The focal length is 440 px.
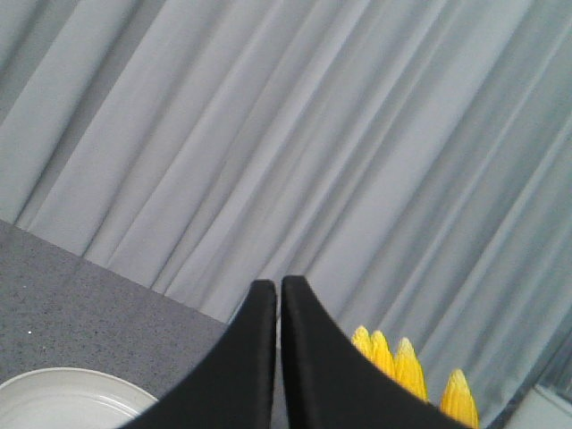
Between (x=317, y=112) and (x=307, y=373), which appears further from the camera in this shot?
(x=317, y=112)

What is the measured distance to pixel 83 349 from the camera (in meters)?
0.531

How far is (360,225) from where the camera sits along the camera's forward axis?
0.863 metres

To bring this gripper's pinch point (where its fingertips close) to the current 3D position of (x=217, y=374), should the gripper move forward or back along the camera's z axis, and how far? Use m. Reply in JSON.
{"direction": "back", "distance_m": 0.047}

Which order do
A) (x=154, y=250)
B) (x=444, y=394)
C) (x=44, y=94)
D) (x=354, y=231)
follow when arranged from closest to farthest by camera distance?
(x=444, y=394) → (x=44, y=94) → (x=154, y=250) → (x=354, y=231)

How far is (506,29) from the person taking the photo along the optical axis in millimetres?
820

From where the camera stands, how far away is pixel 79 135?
0.754m

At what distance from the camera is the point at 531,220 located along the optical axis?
3.005 ft

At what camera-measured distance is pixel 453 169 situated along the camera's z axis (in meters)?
0.873

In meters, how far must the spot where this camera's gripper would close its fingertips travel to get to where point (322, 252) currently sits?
0.756

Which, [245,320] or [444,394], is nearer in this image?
[245,320]

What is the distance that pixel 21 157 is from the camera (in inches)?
28.93

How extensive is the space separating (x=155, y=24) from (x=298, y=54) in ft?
0.804

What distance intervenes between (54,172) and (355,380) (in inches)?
31.18

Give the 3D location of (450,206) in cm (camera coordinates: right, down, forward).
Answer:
(35.1, 2.1, 89.0)

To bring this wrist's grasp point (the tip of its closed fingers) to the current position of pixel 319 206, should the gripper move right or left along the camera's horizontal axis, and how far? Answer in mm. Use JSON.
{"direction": "right", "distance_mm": 84}

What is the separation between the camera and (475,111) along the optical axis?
850 mm

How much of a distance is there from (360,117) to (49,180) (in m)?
0.560

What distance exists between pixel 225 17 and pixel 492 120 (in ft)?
1.763

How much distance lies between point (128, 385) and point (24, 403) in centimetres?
10.3

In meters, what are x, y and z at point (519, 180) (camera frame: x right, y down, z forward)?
(0.495, -0.030, 0.899)

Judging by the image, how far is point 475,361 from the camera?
0.971m

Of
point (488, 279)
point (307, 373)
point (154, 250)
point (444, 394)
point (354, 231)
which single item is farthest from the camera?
point (488, 279)

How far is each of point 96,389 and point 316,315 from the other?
431mm

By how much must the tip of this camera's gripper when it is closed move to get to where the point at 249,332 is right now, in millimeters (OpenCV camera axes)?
(-5, -3, -33)

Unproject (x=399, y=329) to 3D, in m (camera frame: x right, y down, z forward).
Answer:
(0.261, 0.279, 0.925)
